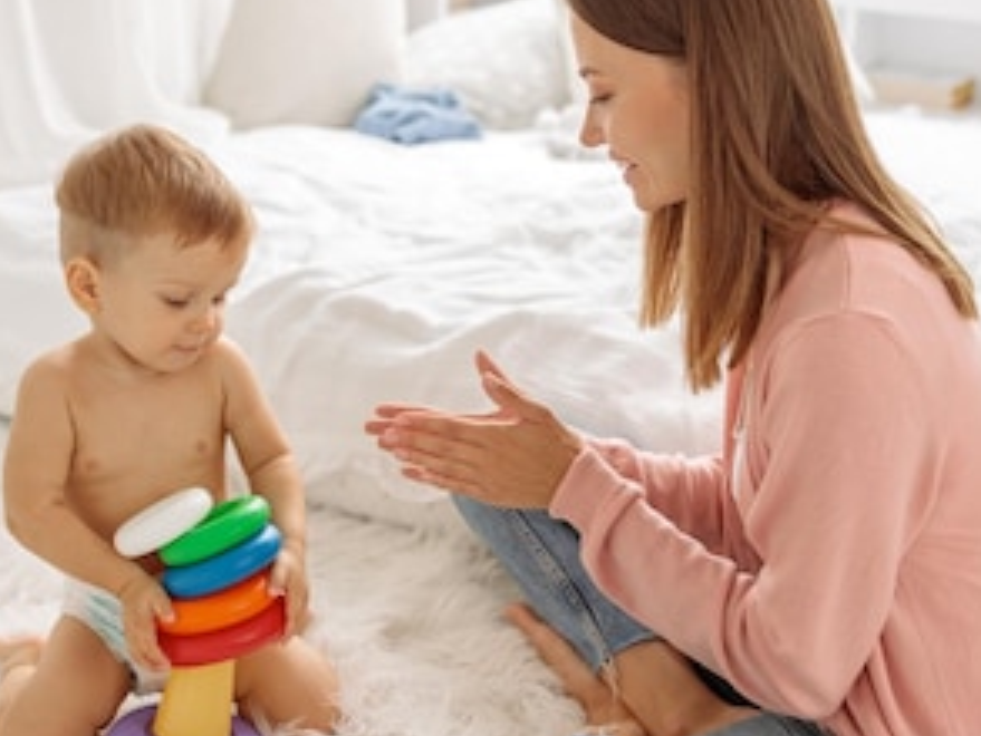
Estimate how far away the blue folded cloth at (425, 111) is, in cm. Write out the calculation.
Opposite edges: (354, 115), (482, 128)
Physical span: about 24.8 cm
Span in pixels = sqrt((482 - 354)^2 + (128 - 115)^2) = 129 px
Focal length: about 1610 px
Depth = focal length * physical span / span in pixels = 1610 * 24.8 / 129 = 309.5 cm
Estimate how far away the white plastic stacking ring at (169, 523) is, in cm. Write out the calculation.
Opposite edges: (118, 553), (208, 492)
Physical span: about 9.1 cm
Span in pixels = sqrt((208 - 118)^2 + (553 - 492)^2) = 109 px
Depth = focal length * physical span / span in pixels = 1610 * 9.1 / 109 = 134.4 cm
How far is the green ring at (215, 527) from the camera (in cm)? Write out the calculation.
Opposite edges: (163, 565), (266, 503)
Physical span: about 10.1 cm
Span in pixels = sqrt((266 - 163)^2 + (565 - 503)^2) = 120 px
Depth = focal length * physical span / span in pixels = 1610 * 10.1 / 120 = 135.5 cm
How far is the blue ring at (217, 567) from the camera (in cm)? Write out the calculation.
Opposite edges: (165, 591), (280, 543)
Physical span: about 10.4 cm
Span in pixels = sqrt((280 - 165)^2 + (591 - 543)^2) = 125 px
Depth = focal length * physical span / span in pixels = 1610 * 10.4 / 125 = 134.0 cm
